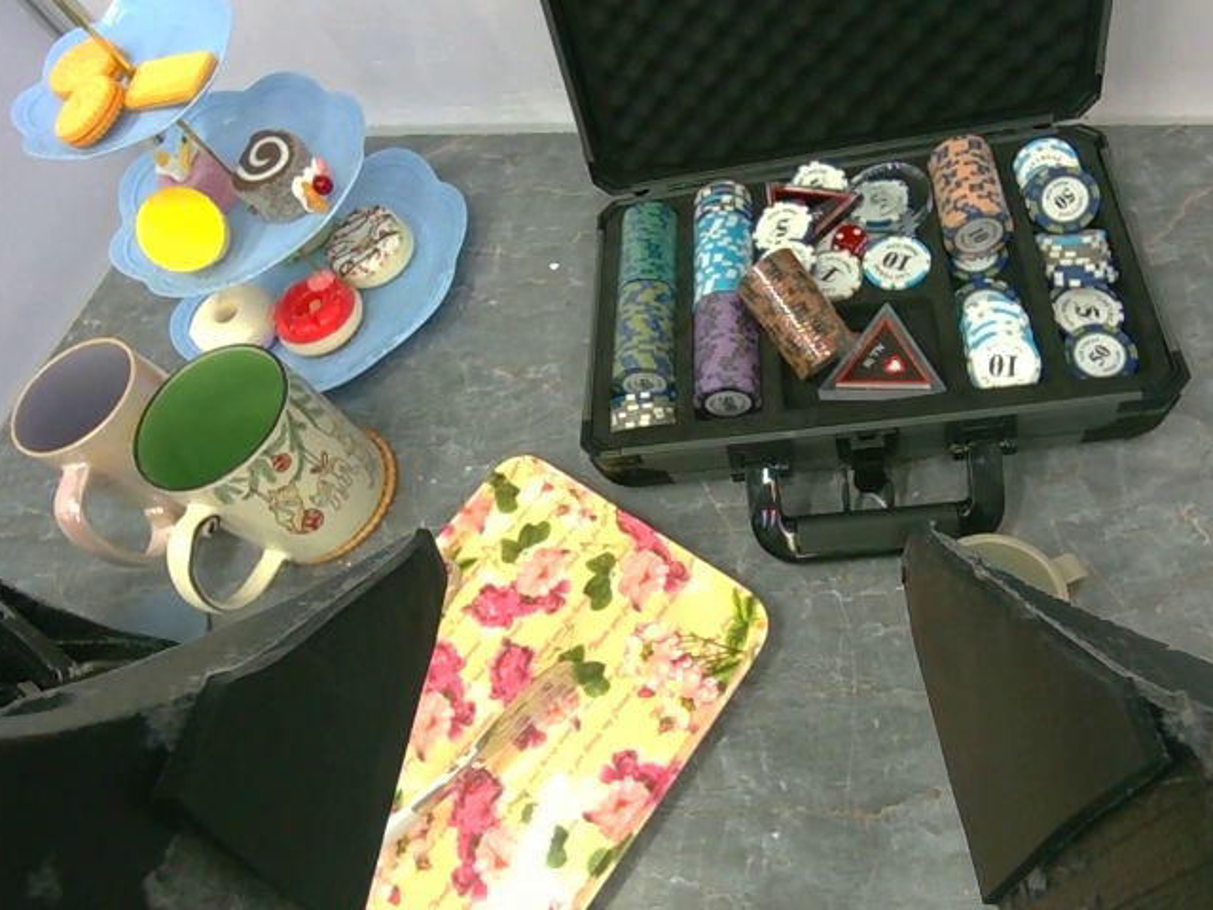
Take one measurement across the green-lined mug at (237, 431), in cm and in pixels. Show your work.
Physical size ≈ 14.4 cm
Opposite edges: (199, 356), (304, 562)
Apparent size = √((304 - 199)² + (562 - 356)²) = 231 px
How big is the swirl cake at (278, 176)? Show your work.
Physical size ≈ 6.6 cm
Opposite edges: (247, 147), (318, 213)
Apparent size = √((318 - 247)² + (213 - 147)²) = 97 px
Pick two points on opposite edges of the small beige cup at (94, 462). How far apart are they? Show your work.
Physical size ≈ 14.0 cm
Opposite edges: (81, 344), (105, 559)
Apparent size = √((105 - 81)² + (559 - 344)²) = 216 px
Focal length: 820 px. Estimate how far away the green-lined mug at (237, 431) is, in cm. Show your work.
Distance from the camera = focal length × physical size / apparent size = 820 × 14.4 / 231 = 51.1 cm
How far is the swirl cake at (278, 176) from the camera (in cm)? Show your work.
Distance from the camera = focal length × physical size / apparent size = 820 × 6.6 / 97 = 55.8 cm
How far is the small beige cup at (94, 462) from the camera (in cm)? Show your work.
Distance from the camera = focal length × physical size / apparent size = 820 × 14.0 / 216 = 53.1 cm
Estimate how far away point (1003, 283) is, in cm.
48.9
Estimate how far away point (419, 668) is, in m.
0.137
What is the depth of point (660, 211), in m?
0.548
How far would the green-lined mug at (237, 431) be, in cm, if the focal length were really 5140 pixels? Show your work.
Distance from the camera = focal length × physical size / apparent size = 5140 × 14.4 / 231 = 320.4 cm
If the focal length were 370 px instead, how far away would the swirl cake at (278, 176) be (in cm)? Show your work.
Distance from the camera = focal length × physical size / apparent size = 370 × 6.6 / 97 = 25.2 cm
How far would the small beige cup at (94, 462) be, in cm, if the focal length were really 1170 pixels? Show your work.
Distance from the camera = focal length × physical size / apparent size = 1170 × 14.0 / 216 = 75.8 cm
